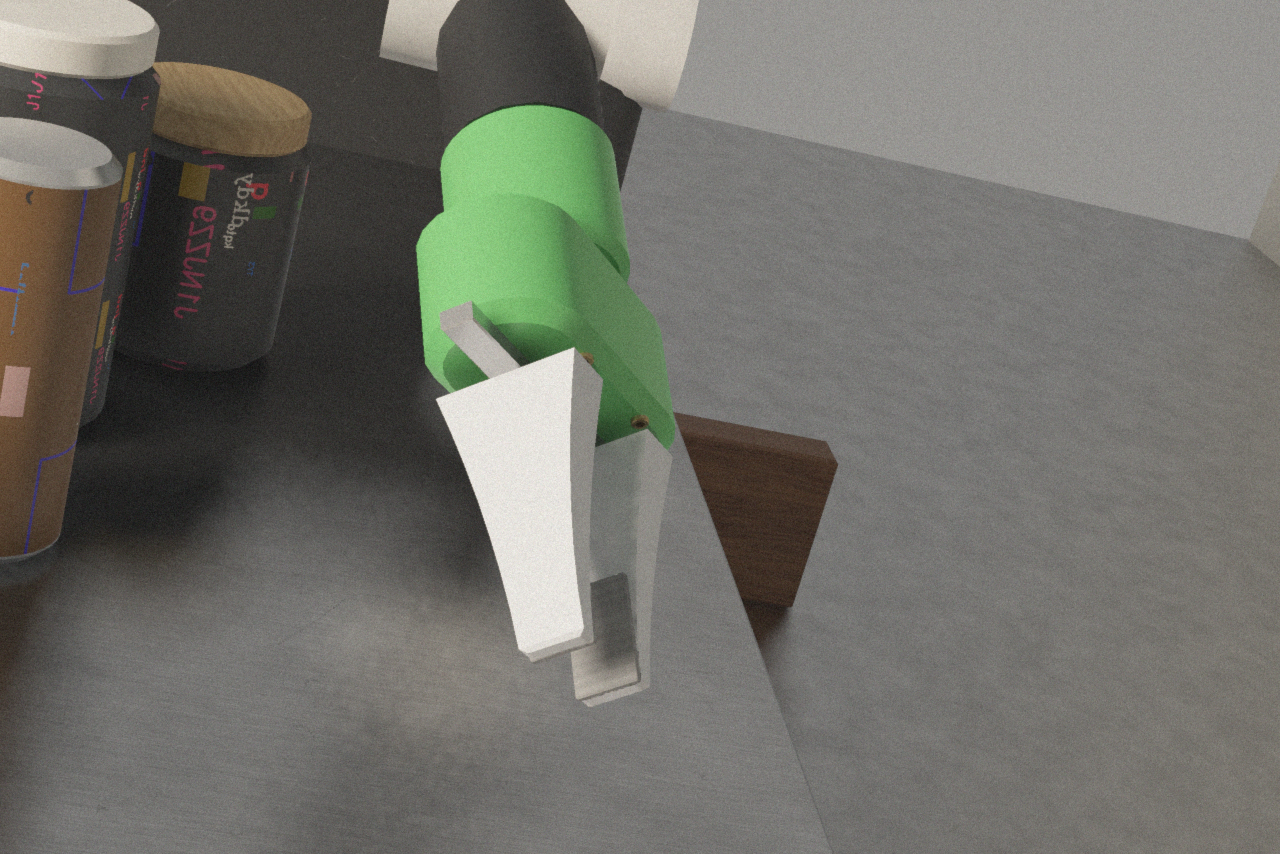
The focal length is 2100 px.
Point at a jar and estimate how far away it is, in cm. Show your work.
Position in the image: (214, 220)
Edges: (196, 370), (237, 72)
Size in the image = sqrt((237 - 196)^2 + (370 - 72)^2) = 301 px
Actual size ≈ 12.4 cm
Depth = focal length * actual size / size in the image = 2100 * 12.4 / 301 = 86.5 cm
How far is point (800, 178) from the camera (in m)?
4.993
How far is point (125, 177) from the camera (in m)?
0.730
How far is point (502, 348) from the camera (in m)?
0.520
